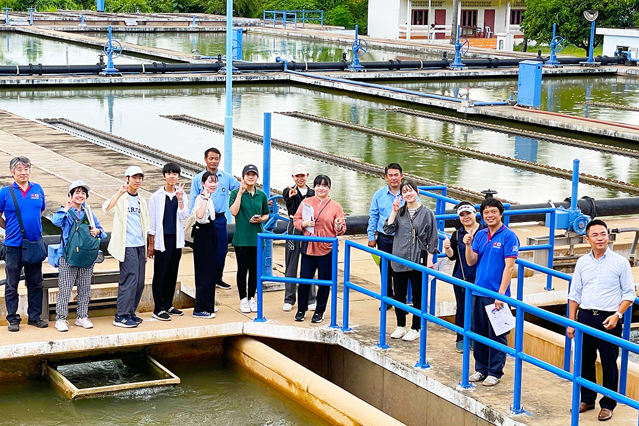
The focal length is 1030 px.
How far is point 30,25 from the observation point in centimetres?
4778

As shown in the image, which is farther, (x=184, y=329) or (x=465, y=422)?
(x=184, y=329)

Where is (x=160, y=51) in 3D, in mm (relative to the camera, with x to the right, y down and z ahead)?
(-5637, -5712, 36431)

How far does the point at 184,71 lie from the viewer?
2983 centimetres

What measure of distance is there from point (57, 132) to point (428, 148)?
23.1 feet

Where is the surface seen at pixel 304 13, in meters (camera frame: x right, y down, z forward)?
(-0.77, -10.04, 52.05)

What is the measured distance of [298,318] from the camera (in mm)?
8705

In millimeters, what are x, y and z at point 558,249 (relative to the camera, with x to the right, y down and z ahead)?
(2568, 398, 11128)

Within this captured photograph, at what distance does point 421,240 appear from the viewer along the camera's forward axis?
8.02 meters

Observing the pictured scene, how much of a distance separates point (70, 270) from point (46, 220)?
5.04m

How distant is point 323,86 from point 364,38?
1955 centimetres

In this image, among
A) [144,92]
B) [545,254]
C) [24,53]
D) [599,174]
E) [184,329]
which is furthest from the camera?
[24,53]

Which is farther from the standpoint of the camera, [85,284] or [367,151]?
[367,151]

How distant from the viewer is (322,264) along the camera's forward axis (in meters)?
8.61

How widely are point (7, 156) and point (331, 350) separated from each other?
8718mm

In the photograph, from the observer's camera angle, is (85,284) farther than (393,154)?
No

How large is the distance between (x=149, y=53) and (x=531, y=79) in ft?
54.3

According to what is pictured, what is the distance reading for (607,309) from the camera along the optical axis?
6.59 metres

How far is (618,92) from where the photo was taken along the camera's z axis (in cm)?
2953

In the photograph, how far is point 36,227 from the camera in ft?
26.6

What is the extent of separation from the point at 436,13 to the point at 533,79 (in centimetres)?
3055

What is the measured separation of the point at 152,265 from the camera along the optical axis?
33.4ft

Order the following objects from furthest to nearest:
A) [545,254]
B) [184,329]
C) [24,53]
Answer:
[24,53] > [545,254] > [184,329]
